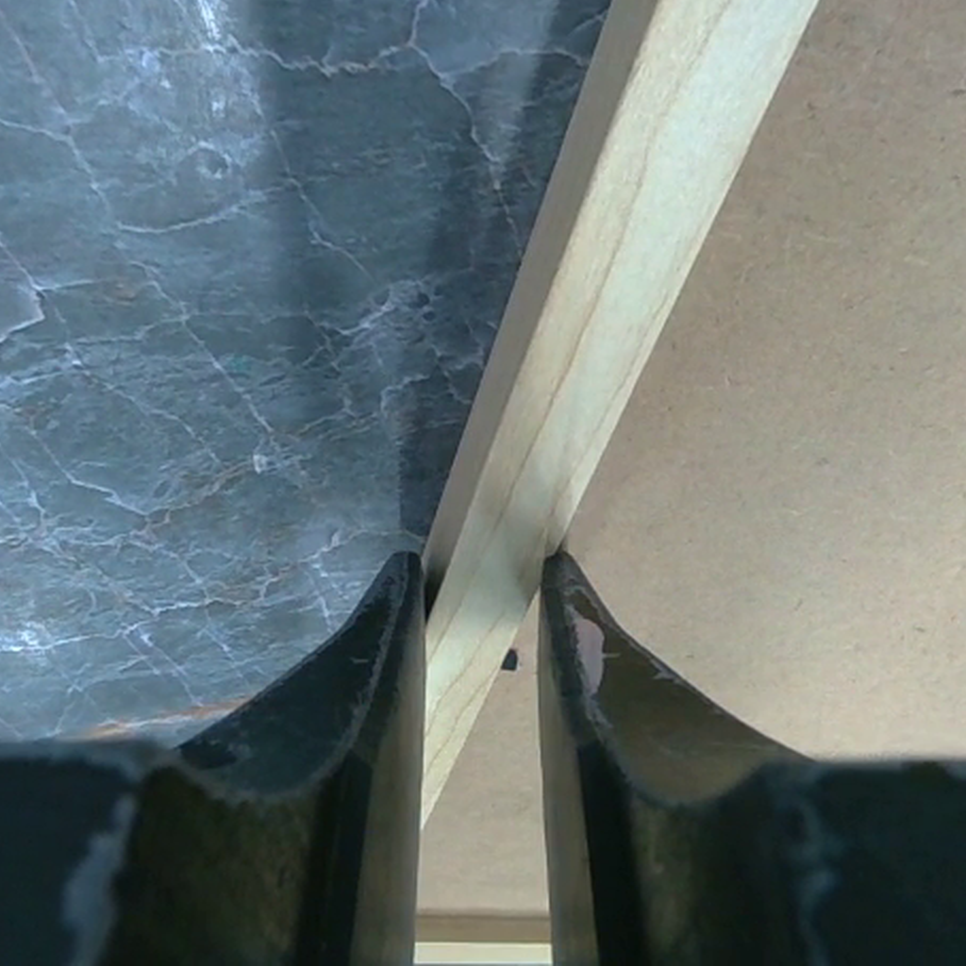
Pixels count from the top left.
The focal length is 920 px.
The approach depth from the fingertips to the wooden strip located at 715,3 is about 0.010 metres.
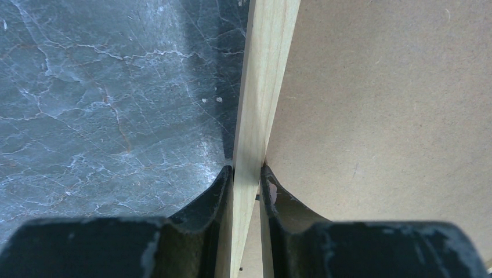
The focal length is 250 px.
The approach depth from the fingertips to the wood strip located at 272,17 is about 0.016 metres.
